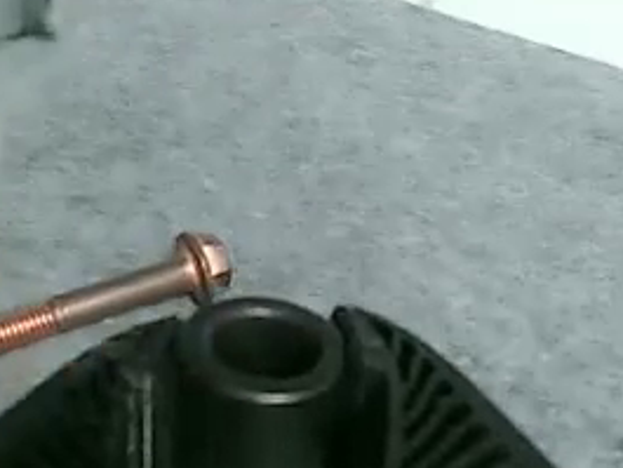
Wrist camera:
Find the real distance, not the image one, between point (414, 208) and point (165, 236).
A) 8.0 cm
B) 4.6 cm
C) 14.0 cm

A) 8.0 cm

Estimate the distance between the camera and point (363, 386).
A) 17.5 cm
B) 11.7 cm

B) 11.7 cm

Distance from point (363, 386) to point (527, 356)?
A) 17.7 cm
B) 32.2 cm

A) 17.7 cm

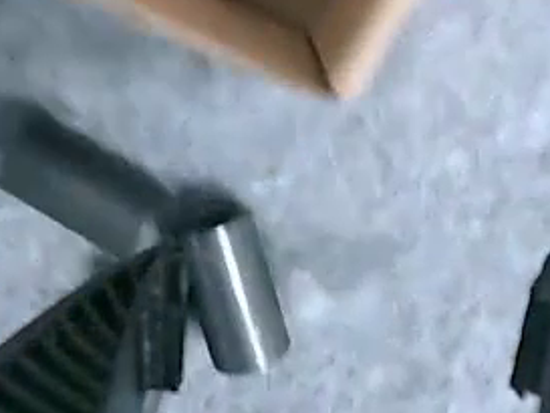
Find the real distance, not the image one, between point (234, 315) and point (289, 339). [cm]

1.5 cm

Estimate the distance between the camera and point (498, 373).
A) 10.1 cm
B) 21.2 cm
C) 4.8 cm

B) 21.2 cm

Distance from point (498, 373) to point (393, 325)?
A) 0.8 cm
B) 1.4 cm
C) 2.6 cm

C) 2.6 cm

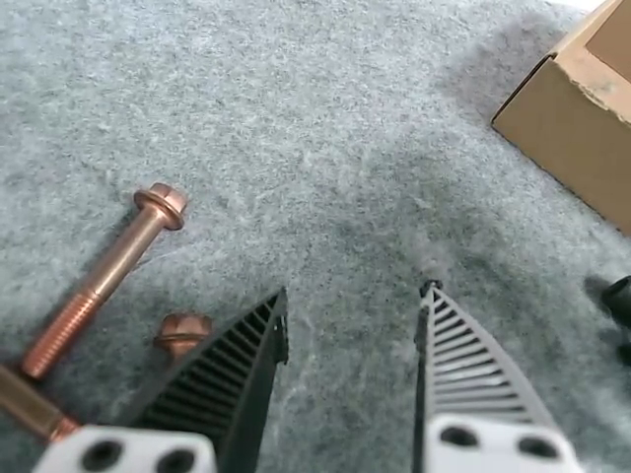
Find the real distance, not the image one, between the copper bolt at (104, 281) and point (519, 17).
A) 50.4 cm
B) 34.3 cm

B) 34.3 cm

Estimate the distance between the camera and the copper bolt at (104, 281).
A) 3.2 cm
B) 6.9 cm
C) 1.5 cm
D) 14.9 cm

D) 14.9 cm

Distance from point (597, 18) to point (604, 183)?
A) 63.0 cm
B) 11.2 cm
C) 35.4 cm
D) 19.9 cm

B) 11.2 cm

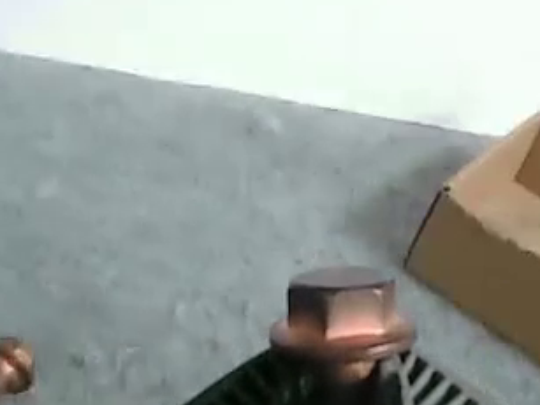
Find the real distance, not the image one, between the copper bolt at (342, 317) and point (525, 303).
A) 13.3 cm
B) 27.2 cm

B) 27.2 cm

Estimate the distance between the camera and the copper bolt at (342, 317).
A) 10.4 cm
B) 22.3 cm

A) 10.4 cm

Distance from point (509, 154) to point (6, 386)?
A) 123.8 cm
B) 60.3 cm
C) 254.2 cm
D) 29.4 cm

D) 29.4 cm

